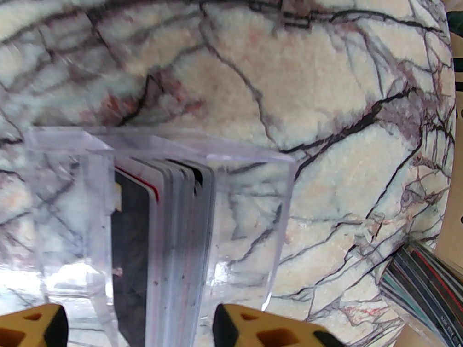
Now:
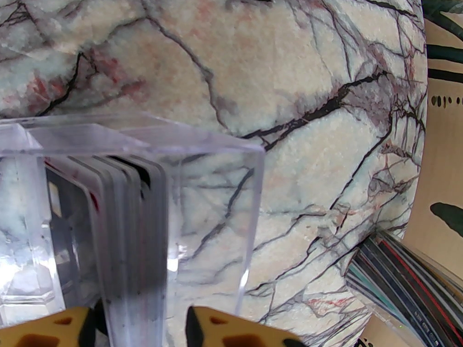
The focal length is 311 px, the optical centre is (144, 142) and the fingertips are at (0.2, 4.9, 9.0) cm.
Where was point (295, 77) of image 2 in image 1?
[333, 96]
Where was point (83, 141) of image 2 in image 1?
[146, 147]
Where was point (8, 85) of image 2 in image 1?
[84, 101]
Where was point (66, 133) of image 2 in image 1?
[133, 140]
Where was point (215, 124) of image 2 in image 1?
[264, 138]
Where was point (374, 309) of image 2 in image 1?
[407, 319]
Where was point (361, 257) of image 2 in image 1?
[394, 266]
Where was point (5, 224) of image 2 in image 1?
[75, 226]
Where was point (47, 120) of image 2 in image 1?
[118, 131]
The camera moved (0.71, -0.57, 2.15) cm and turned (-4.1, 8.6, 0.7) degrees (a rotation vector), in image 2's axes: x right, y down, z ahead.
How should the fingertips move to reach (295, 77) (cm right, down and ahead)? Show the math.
In image 1: (333, 96)
Lens distortion: too large to triangulate
Estimated depth ~ 15.6 cm
Right of the camera ~ 8.5 cm
Down from the camera ~ -3.7 cm
From the fingertips = (right, down, depth) - fingertips = (8.5, -3.7, 15.6) - (0.2, 4.9, 9.0) = (8.3, -8.6, 6.6) cm
Would the fingertips close on that exact spot? no
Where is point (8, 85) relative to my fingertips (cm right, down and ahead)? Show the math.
In image 1: (84, 101)
Lens distortion: too large to triangulate
Estimated depth ~ 12.9 cm
Right of the camera ~ -6.1 cm
Down from the camera ~ -2.6 cm
From the fingertips = (right, down, depth) - fingertips = (-6.1, -2.6, 12.9) - (0.2, 4.9, 9.0) = (-6.3, -7.5, 3.9) cm
Would the fingertips close on that exact spot? no
